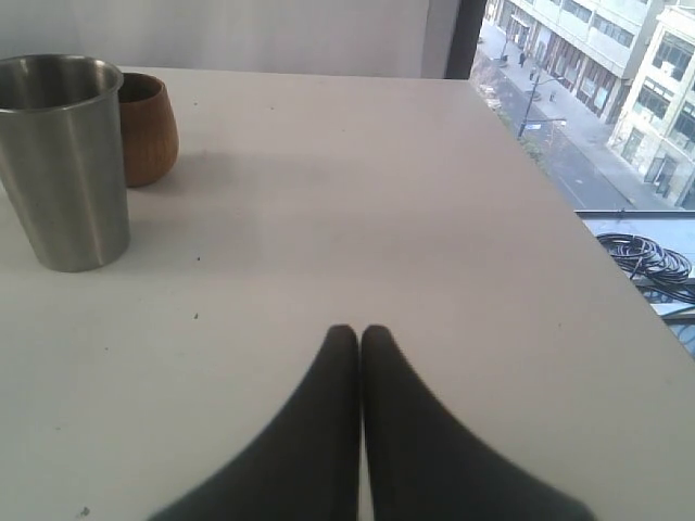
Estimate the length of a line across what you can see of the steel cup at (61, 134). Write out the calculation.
Real size ≈ 15.0 cm
Opposite edges: (58, 55), (67, 272)
Size in the image = sqrt((67 - 58)^2 + (272 - 55)^2) = 217 px
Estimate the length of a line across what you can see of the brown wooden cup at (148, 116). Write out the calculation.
Real size ≈ 9.3 cm
Opposite edges: (144, 74), (154, 181)
Size in the image = sqrt((154 - 144)^2 + (181 - 74)^2) = 107 px
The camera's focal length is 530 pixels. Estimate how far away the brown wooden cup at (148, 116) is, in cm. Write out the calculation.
Depth = focal length * real size / size in the image = 530 * 9.3 / 107 = 46.1 cm
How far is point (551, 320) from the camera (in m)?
0.402
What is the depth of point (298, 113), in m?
0.671
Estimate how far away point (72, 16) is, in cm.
73.2
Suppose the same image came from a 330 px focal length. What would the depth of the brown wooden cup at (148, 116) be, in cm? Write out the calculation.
Depth = focal length * real size / size in the image = 330 * 9.3 / 107 = 28.7 cm
